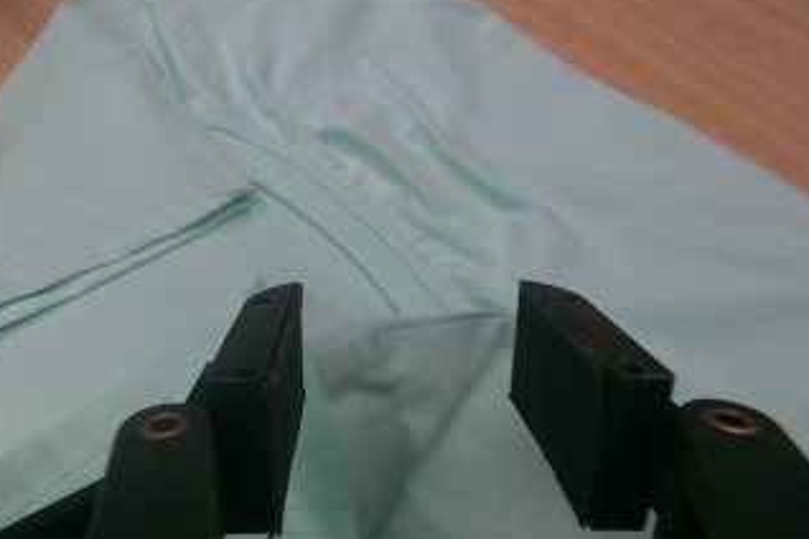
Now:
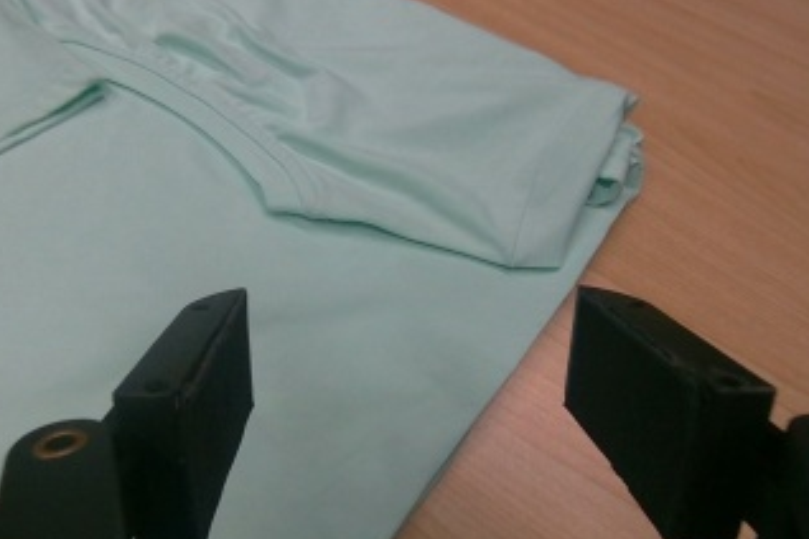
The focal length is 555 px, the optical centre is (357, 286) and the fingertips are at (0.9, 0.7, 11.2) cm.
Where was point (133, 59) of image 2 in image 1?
[291, 159]
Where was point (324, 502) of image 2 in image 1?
out of view
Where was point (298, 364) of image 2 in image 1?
out of view
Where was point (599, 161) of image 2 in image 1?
out of view
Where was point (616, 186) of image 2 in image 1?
out of view
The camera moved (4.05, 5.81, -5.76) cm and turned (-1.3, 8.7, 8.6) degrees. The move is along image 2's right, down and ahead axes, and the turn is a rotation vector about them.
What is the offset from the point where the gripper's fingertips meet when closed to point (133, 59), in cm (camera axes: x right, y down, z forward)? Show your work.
In image 1: (291, 159)
Lens distortion: small
Corrected for the turn = (291, 159) rotated by (1.3, -8.7, -8.6) degrees = (183, 159)
Disparity in y = 159 - 59 = 100 px
Pixels from centre = 159 - 286 = -127 px
Depth = (focal length · move down - pixels from centre · move ahead) / disparity = (555 · 5.81 - (-127) · (-5.76)) / 100 = (3224.55 - 731.52) / 100 = 2493.03 / 100 = 24.9 cm
Right of the camera = (x - centre x) · depth / focal length = (133 - 357) · 24.9 / 555 = -10.0 cm
Down from the camera = (y - centre y) · depth / focal length = (59 - 286) · 24.9 / 555 = -10.2 cm
Offset = (right, down, depth) - fingertips = (-10.0, -10.2, 24.9) - (0.9, 0.7, 11.2) = (-10.9, -10.9, 13.7) cm
Between the fingers? no
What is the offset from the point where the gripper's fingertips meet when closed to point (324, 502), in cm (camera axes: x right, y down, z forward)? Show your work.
In image 1: out of view, so can't triangulate
Depth ≈ 16.0 cm
Right of the camera = (x - centre x) · depth / focal length = (324 - 357) · 16.0 / 555 = -1.0 cm
Down from the camera = (y - centre y) · depth / focal length = (502 - 286) · 16.0 / 555 = 6.2 cm
Offset = (right, down, depth) - fingertips = (-1.0, 6.2, 16.0) - (0.9, 0.7, 11.2) = (-1.9, 5.5, 4.8) cm
Between the fingers? no
